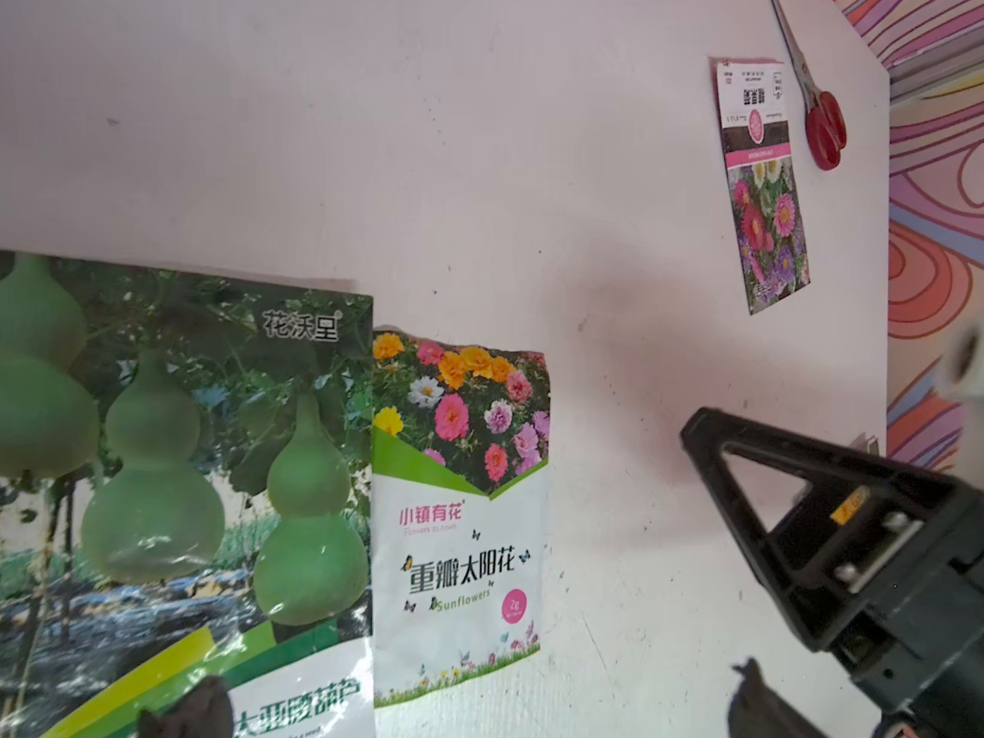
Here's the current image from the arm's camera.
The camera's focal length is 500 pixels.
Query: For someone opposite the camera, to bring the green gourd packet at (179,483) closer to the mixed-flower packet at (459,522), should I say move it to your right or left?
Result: left
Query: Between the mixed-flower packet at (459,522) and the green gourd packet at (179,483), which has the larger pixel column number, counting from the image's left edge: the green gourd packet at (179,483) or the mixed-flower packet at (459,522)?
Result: the mixed-flower packet
